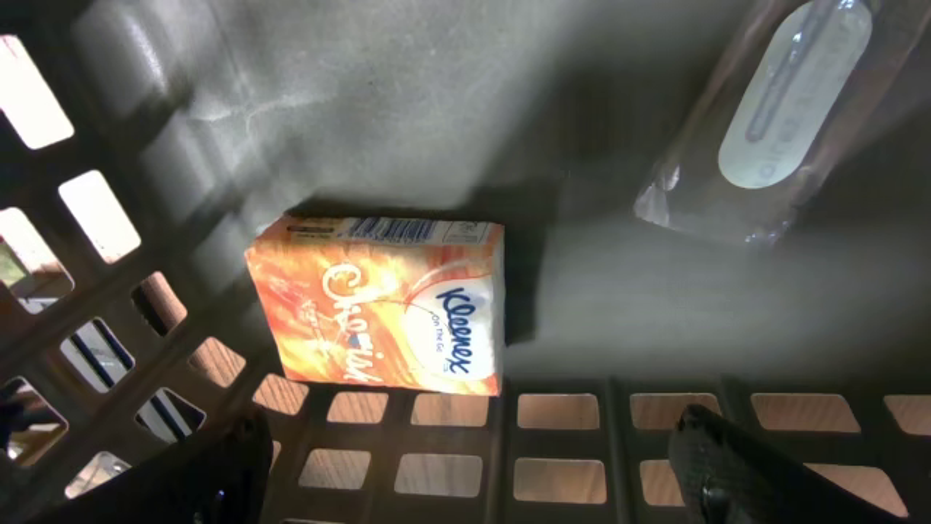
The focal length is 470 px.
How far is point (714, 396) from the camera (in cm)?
15.6
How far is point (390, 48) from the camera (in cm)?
12.2
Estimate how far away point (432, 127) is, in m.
0.131
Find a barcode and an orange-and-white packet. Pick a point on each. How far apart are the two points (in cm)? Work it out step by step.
Barcode: at (383, 230), depth ≈ 14.2 cm
Orange-and-white packet: at (380, 288), depth ≈ 13.3 cm
Difference in the image plane ≈ 1.7 cm
Depth difference = 14.2 − 13.3 = 0.9 cm
Straight-line distance = √(difference in the image plane² + depth difference²) = √(1.7² + 0.9²) = 1.9 cm
